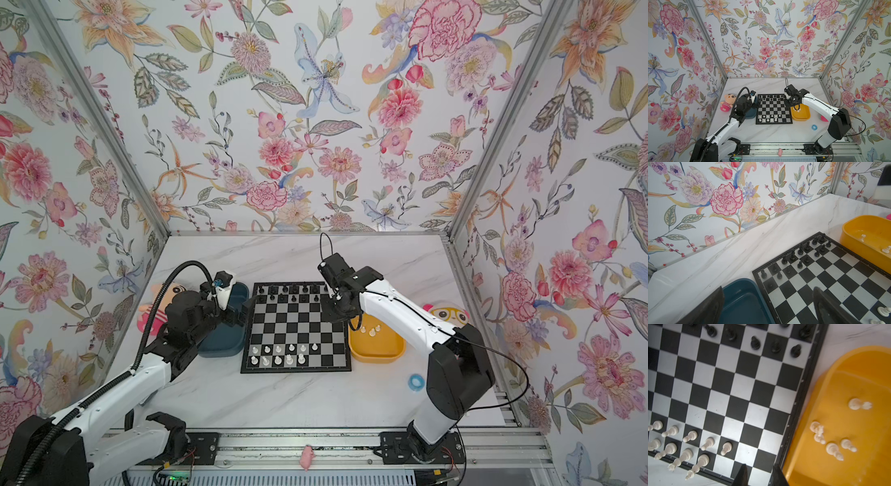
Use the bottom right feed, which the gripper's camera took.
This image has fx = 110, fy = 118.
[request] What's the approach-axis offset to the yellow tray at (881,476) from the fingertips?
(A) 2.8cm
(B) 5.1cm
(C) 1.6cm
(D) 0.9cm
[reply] B
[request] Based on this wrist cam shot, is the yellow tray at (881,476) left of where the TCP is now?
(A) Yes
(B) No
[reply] B
